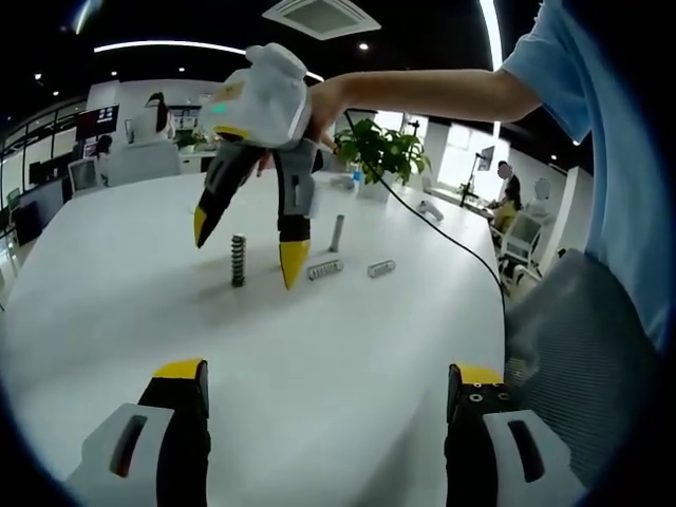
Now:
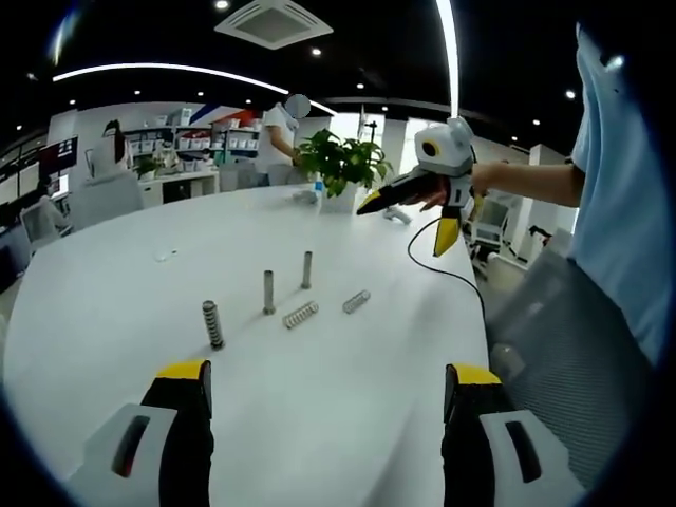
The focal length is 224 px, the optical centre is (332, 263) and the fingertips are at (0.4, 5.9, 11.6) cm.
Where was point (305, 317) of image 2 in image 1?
[329, 272]
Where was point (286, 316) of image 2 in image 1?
[311, 267]
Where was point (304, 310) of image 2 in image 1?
[329, 265]
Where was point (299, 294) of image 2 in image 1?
[326, 254]
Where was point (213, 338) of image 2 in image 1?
[236, 273]
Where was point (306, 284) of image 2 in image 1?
[334, 248]
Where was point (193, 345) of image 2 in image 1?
[213, 285]
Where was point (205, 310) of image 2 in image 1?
[234, 241]
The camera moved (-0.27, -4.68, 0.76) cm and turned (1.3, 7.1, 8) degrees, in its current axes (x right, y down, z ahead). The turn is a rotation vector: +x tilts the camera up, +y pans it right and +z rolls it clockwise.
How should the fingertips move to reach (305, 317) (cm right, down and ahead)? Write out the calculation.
In image 1: (329, 272)
Lens distortion: small
Corrected for the turn = (329, 272) rotated by (-1.3, -7.1, -8) degrees = (303, 279)
Parallax in y = 279 − 317 = -38 px
Pixels from centre = 279 − 263 = 16 px
Depth = (focal length × move down − pixels from centre × move ahead) / parallax = (224 × (-4.68) − 16 × 0.76) / (-38) = (-1048.32 − 12.16) / (-38) = -1060.48 / (-38) = 27.9 cm
Right of the camera ≈ -3.5 cm
Down from the camera ≈ 6.9 cm
From the fingertips = (right, down, depth) − fingertips = (-3.5, 6.9, 27.9) − (0.4, 5.9, 11.6) = (-3.9, 1.0, 16.3) cm
Between the fingers? no
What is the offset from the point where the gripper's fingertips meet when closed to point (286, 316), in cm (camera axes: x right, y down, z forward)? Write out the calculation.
In image 1: (311, 267)
Lens distortion: small
Corrected for the turn = (311, 267) rotated by (-1.3, -7.1, -8) degrees = (284, 277)
Parallax in y = 277 − 316 = -39 px
Pixels from centre = 277 − 263 = 14 px
Depth = (focal length × move down − pixels from centre × move ahead) / parallax = (224 × (-4.68) − 14 × 0.76) / (-39) = (-1048.32 − 10.64) / (-39) = -1058.96 / (-39) = 27.2 cm
Right of the camera ≈ -5.8 cm
Down from the camera ≈ 6.7 cm
From the fingertips = (right, down, depth) − fingertips = (-5.8, 6.7, 27.2) − (0.4, 5.9, 11.6) = (-6.2, 0.8, 15.6) cm
Between the fingers? no
